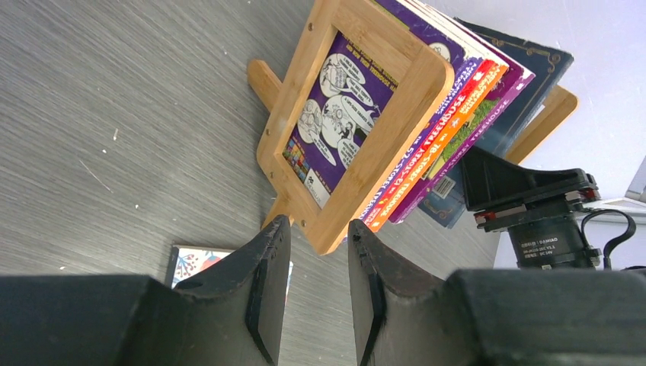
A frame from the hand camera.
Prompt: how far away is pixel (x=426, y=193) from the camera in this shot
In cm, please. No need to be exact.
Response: 35 cm.

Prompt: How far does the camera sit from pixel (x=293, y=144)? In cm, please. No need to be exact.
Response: 35 cm.

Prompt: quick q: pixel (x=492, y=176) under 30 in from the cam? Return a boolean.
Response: True

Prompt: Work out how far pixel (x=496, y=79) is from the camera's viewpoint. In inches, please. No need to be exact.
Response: 10 in.

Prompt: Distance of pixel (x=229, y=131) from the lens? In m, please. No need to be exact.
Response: 0.37 m.

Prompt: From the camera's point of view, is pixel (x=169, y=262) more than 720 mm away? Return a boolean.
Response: False

